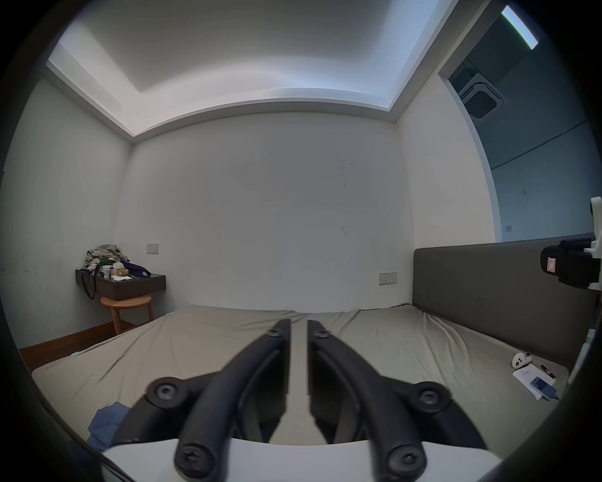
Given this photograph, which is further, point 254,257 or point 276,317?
point 254,257

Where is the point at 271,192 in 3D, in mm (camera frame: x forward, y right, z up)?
(1421, -244, 408)

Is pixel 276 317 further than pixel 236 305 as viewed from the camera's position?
No

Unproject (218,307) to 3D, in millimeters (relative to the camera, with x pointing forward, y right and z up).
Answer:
(1348, -703, -553)

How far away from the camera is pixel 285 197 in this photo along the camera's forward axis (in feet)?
4.660

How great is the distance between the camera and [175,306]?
1333mm

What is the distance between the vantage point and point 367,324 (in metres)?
1.062

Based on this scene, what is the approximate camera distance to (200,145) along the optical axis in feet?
4.732

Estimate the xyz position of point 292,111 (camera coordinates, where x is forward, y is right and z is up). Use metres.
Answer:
(1.473, -0.089, 1.304)

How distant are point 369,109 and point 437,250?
4.778 feet

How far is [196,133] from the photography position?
1.450m

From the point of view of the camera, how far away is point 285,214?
4.628ft

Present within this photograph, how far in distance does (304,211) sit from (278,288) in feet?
2.112

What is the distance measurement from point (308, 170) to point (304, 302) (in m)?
1.086

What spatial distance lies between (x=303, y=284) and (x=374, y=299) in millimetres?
618

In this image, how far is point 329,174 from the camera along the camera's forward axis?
1.441 meters

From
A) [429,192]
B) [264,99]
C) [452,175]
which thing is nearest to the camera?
[452,175]

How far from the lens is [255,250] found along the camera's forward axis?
54.60 inches

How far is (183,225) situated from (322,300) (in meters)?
1.381

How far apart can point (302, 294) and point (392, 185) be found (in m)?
1.238

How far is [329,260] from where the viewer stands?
1391 mm

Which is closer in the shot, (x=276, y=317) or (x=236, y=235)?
(x=276, y=317)

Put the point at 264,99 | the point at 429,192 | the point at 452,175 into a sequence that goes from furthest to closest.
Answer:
the point at 264,99, the point at 429,192, the point at 452,175
